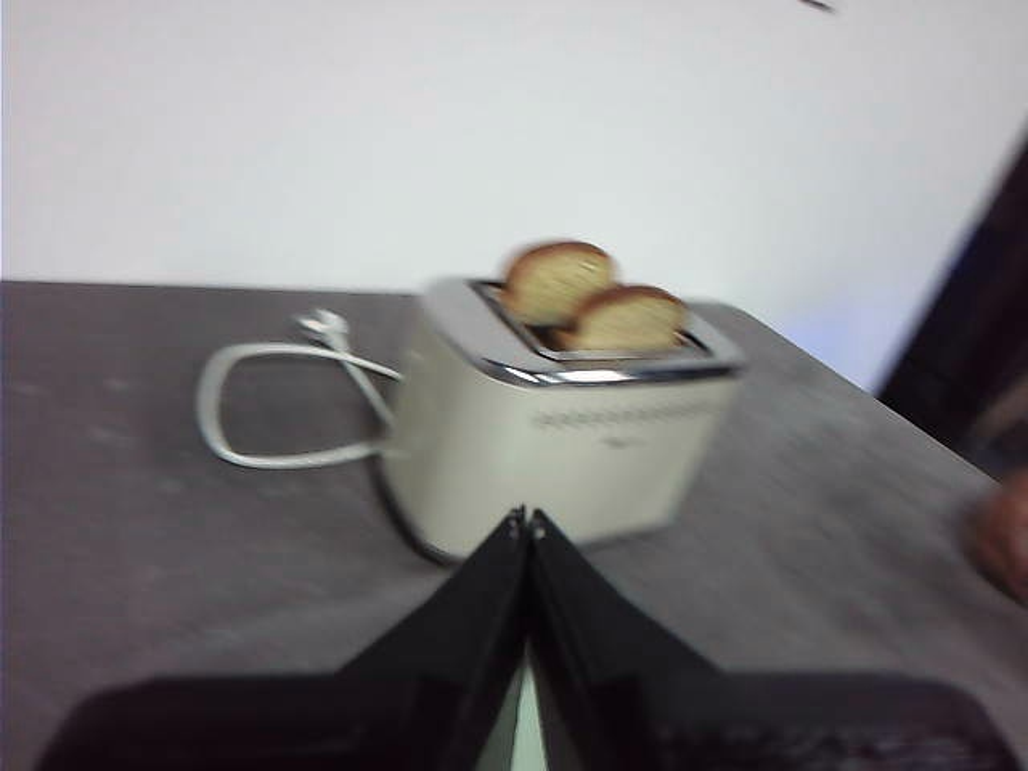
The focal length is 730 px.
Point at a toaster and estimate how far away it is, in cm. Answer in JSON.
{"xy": [595, 437], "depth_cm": 50.7}
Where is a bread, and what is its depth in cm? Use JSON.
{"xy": [551, 277], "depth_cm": 54.6}
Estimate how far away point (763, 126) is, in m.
1.104
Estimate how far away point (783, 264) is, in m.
1.327
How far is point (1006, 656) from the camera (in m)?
0.637
